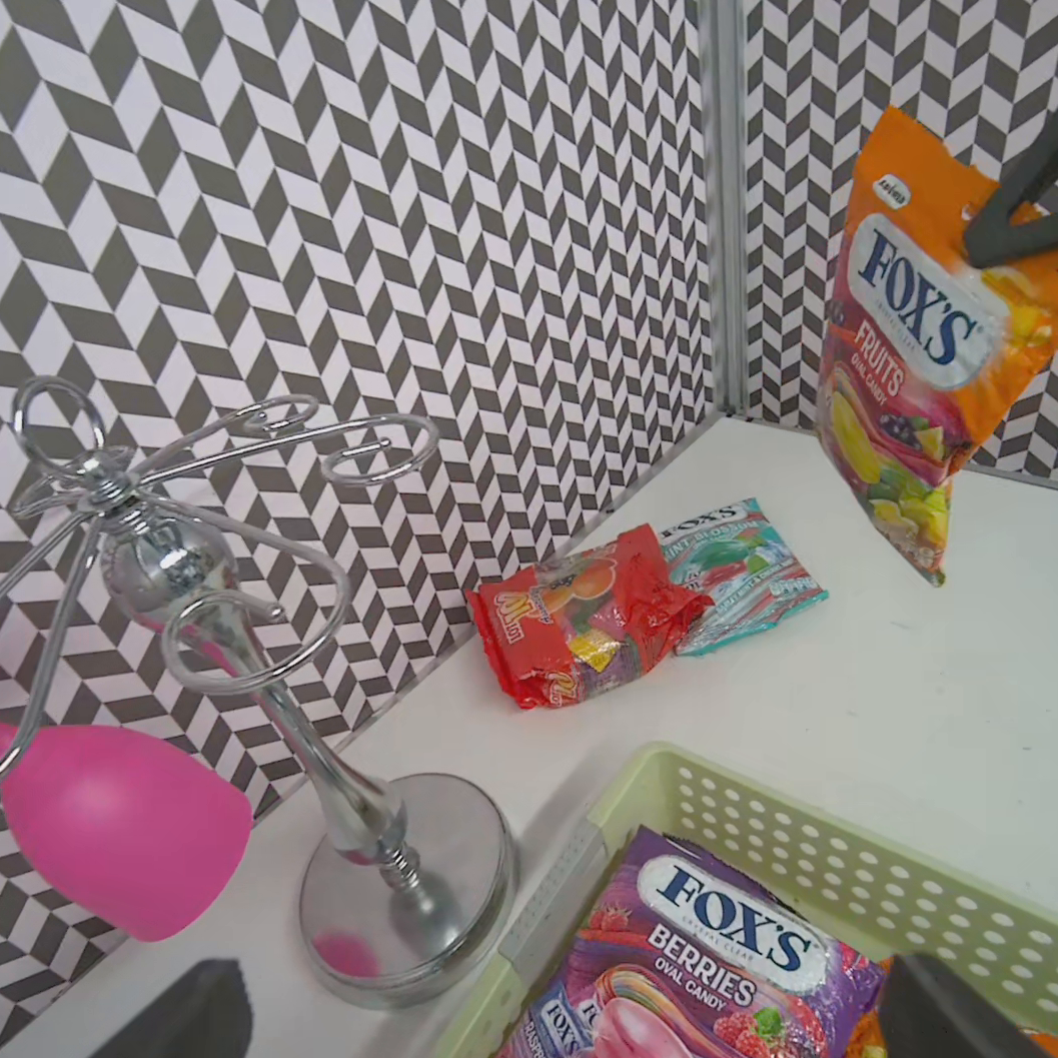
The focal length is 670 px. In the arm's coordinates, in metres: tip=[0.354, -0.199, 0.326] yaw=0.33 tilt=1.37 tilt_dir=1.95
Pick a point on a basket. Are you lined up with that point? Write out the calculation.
Basket: pixel (667, 779)
Spot straight below the gripper: below the image
Gap right in the image ~ 0.027 m
Gap up in the image ~ 0.208 m
Image right, in the arm's axes = (cos(yaw), sin(yaw)) = (cos(0.33), sin(0.33)) = (0.946, 0.324)
Image up, in the arm's axes = (-sin(yaw), cos(yaw)) = (-0.324, 0.946)
Move = gap right * image right + gap up * image up = 0.027 * (0.946, 0.324) + 0.208 * (-0.324, 0.946) = (-0.042, 0.206) m
New position = tip + move = (0.354, -0.199) + (-0.042, 0.206) = (0.312, 0.007) m
Distance to move = sqrt((-0.042)**2 + 0.206**2) = 0.210 m
Lined up (within 0.02 m)? 0.210 >= 0.02, so no
